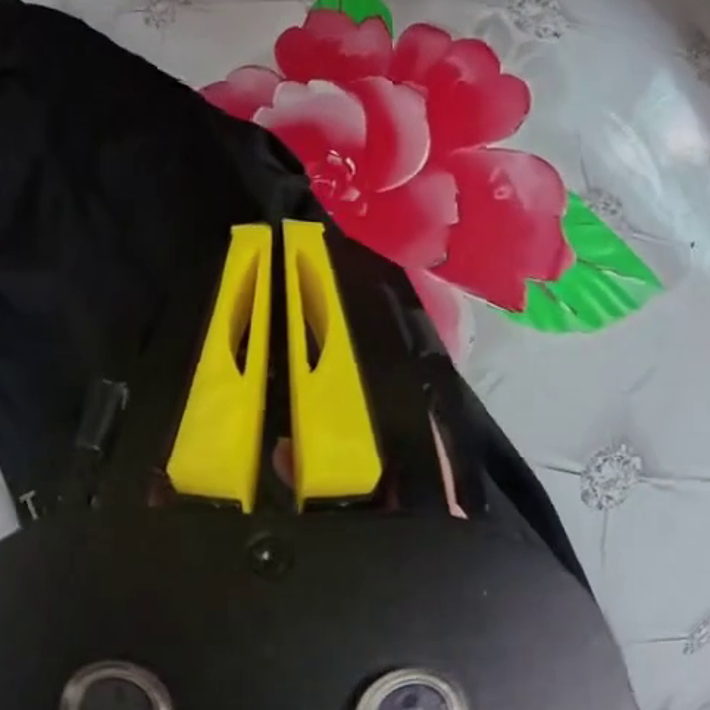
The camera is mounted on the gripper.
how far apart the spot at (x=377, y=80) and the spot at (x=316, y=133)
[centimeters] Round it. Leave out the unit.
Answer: 4
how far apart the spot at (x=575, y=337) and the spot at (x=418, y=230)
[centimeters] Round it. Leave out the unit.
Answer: 9
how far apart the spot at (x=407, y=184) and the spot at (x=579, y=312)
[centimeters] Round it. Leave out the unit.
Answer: 10
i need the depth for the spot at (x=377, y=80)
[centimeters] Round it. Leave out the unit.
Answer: 18
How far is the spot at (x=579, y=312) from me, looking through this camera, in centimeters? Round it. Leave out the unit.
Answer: 18
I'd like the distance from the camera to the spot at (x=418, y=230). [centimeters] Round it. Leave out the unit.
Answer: 19
